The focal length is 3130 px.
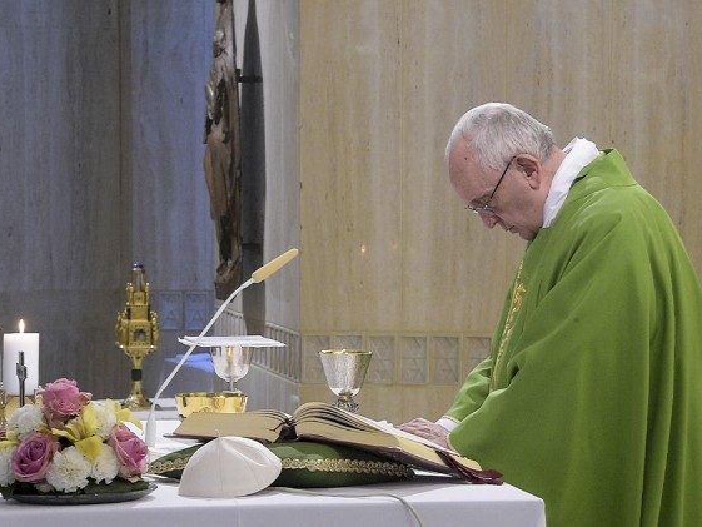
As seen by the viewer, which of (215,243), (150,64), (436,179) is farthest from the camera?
(150,64)

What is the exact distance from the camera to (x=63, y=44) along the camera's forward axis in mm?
20155

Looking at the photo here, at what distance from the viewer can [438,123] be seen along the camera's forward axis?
1294cm

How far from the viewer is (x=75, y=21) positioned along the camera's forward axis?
66.3ft

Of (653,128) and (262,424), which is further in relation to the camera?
(653,128)

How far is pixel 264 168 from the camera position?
570 inches

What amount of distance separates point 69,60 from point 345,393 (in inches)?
480

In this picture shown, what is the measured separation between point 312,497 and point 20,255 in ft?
47.8

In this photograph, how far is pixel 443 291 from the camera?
512 inches

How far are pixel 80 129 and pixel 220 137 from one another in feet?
15.1

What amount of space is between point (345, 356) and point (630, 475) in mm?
807

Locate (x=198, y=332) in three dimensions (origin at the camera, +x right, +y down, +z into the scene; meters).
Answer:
(-1.00, 0.45, 20.49)

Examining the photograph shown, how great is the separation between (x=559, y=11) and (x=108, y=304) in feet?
26.2

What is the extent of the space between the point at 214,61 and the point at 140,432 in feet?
26.7

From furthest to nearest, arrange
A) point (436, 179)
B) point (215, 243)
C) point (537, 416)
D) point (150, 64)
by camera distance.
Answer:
1. point (150, 64)
2. point (215, 243)
3. point (436, 179)
4. point (537, 416)

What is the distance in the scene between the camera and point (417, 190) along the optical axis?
42.6 feet

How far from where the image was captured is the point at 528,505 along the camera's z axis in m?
5.82

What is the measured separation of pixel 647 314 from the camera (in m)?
8.31

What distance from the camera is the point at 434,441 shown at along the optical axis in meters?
7.95

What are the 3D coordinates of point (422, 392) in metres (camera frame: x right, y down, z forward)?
(0.30, 0.54, 13.02)

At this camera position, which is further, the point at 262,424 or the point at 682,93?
the point at 682,93

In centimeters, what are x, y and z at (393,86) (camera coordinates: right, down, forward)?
(18, -73, 1291)
